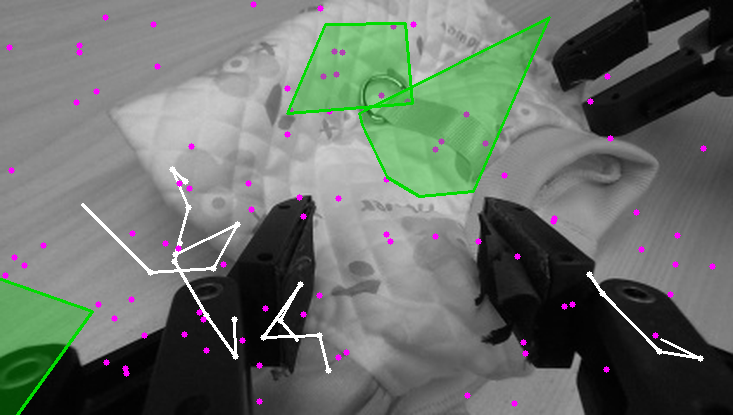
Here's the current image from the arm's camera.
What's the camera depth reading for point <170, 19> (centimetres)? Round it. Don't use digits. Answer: twenty centimetres
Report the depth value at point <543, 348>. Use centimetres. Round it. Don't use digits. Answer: seven centimetres
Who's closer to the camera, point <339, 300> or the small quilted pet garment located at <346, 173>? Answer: point <339, 300>
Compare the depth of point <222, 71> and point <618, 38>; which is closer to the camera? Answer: point <222, 71>
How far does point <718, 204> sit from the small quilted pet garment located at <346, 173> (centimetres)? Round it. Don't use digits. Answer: twenty-two centimetres
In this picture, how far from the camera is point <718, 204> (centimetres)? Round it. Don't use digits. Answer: twenty centimetres
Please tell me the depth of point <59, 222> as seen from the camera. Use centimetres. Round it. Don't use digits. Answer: thirteen centimetres
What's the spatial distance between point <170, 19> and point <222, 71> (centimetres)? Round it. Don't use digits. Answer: twelve centimetres
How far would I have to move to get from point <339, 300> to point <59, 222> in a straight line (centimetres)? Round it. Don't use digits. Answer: eleven centimetres
